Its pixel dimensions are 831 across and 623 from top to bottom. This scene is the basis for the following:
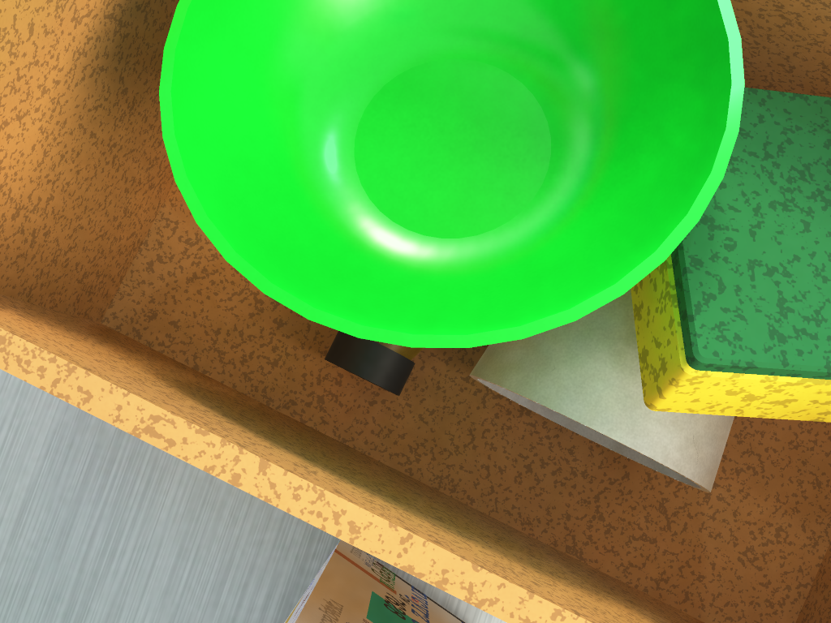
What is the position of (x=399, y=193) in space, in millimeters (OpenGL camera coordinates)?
(-4, 33, -270)

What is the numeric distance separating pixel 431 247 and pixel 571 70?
0.066 m

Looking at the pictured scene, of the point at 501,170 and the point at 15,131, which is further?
the point at 501,170

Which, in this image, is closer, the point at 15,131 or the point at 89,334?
the point at 15,131

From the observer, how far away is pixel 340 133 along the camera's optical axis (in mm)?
276

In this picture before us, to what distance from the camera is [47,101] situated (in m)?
0.251

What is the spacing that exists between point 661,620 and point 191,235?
0.219 metres

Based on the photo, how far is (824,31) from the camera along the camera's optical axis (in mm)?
298

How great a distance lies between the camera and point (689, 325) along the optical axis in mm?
227

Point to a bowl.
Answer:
[449, 152]

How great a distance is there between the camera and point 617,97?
0.264 m

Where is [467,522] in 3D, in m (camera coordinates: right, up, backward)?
(0.015, -0.063, -0.284)

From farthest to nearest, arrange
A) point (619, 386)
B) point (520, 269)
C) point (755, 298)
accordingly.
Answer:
1. point (619, 386)
2. point (520, 269)
3. point (755, 298)

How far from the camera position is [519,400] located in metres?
0.354

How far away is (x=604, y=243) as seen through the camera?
24.5 cm

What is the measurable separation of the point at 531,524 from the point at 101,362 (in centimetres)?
19.0

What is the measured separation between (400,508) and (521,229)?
0.084 metres

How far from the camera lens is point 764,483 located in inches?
14.20
